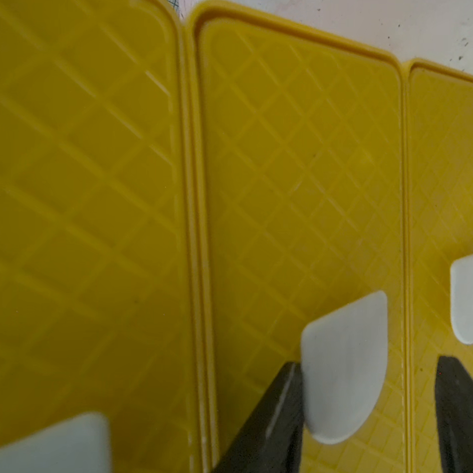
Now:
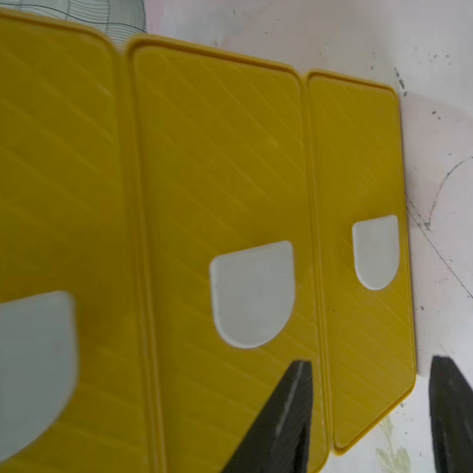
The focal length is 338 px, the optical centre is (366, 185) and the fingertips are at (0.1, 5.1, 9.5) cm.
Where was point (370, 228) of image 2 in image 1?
[469, 267]
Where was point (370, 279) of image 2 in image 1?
[466, 332]
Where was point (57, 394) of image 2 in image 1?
out of view
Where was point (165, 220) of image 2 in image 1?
[237, 273]
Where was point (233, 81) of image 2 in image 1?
[327, 73]
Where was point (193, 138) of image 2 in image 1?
[274, 153]
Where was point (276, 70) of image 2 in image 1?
[376, 60]
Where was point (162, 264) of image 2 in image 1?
[231, 337]
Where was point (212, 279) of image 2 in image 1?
[303, 356]
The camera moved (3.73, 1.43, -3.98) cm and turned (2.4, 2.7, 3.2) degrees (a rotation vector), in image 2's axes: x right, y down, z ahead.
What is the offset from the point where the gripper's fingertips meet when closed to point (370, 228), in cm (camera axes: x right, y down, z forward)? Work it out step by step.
Match in image 1: (469, 267)
Lens distortion: small
With the camera's turn undone = (469, 267) rotated by (-2.4, -2.7, -3.2) degrees = (458, 275)
Parallax in x = 458 - 370 = 88 px
Pixels from centre = 458 - 366 = 92 px
Depth = (focal length * move right - pixels from centre * move ahead) / parallax = (338 * 3.73 - 92 * (-3.98)) / 88 = (1260.74 - (-366.16)) / 88 = 1626.9 / 88 = 18.5 cm
Right of the camera: about 0.2 cm
Down from the camera: about 2.2 cm
From the fingertips = (right, down, depth) - fingertips = (0.2, 2.2, 18.5) - (0.1, 5.1, 9.5) = (0.1, -2.9, 9.0) cm
Between the fingers? no
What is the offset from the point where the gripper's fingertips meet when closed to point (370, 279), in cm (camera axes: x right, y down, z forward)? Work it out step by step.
Match in image 1: (466, 332)
Lens distortion: small
With the camera's turn undone = (466, 332) rotated by (-2.4, -2.7, -3.2) degrees = (459, 342)
Parallax in x = 459 - 370 = 89 px
Pixels from centre = 459 - 366 = 93 px
Depth = (focal length * move right - pixels from centre * move ahead) / parallax = (338 * 3.73 - 93 * (-3.98)) / 89 = (1260.74 - (-370.14)) / 89 = 1630.88 / 89 = 18.3 cm
Right of the camera: about 0.2 cm
Down from the camera: about 4.8 cm
From the fingertips = (right, down, depth) - fingertips = (0.2, 4.8, 18.3) - (0.1, 5.1, 9.5) = (0.1, -0.3, 8.8) cm
Between the fingers? no
